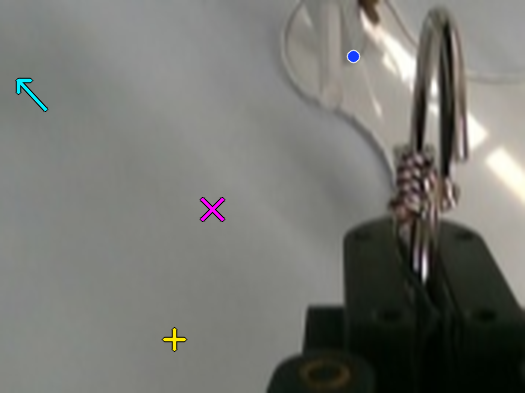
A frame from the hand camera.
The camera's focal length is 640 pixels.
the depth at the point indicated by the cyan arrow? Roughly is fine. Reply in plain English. The depth is 343 mm.
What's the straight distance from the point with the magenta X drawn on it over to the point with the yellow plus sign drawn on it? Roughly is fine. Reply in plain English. roughly 66 mm
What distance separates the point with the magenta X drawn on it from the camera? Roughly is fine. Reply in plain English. 316 mm or so.
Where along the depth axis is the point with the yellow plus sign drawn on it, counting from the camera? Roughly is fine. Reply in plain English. The depth is 316 mm.
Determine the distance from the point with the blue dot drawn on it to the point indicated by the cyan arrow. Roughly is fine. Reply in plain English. Best guess: 171 mm.
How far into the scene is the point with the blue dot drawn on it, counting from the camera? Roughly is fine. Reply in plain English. Approximately 285 mm.
